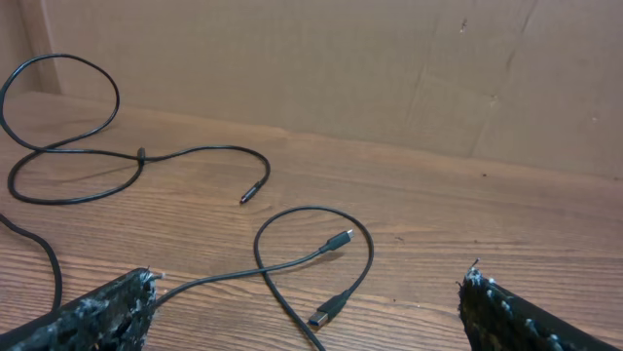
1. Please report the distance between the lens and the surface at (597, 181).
0.612 m.
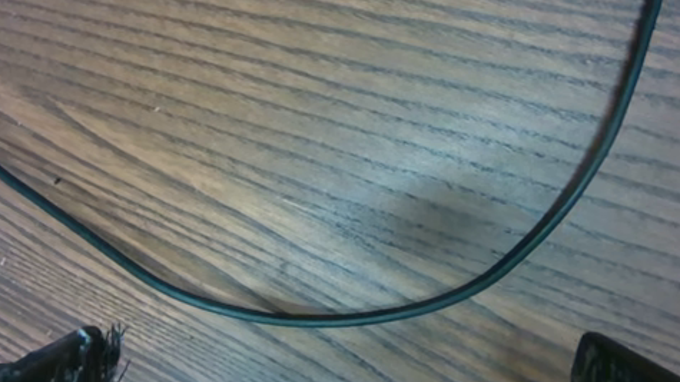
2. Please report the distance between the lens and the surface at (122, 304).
0.177 m.
